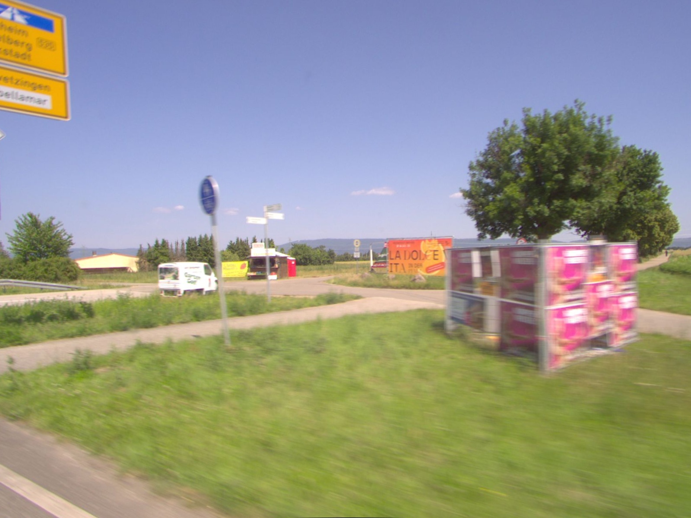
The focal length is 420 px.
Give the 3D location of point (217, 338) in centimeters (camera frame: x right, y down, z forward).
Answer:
(-232, 139, 769)

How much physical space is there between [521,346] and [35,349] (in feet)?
27.3

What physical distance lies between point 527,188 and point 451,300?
2235 centimetres

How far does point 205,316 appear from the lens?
36.8ft

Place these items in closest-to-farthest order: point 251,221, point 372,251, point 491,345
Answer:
point 491,345
point 251,221
point 372,251

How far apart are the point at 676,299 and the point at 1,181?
19968 mm

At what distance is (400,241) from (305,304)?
17.3 m

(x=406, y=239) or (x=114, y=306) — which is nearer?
(x=114, y=306)

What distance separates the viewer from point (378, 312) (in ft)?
38.7

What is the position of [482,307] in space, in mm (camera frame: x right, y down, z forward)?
(2523, 863, 7797)

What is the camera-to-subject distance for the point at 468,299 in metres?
8.32

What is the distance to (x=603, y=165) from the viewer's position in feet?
90.1

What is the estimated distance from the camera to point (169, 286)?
16.9 metres

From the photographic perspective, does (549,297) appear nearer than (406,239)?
Yes

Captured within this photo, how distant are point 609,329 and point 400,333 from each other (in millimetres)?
3734

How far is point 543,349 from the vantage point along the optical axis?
263 inches

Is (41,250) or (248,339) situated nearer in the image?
(248,339)

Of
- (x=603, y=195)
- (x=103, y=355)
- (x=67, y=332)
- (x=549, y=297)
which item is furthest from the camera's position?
(x=603, y=195)

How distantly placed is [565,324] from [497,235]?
1161 inches

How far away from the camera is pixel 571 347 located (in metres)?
6.24

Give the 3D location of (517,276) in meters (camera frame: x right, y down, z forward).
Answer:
(2.70, 0.27, 6.63)

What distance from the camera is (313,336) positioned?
8.00 metres

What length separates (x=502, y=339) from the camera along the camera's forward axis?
7.03 meters
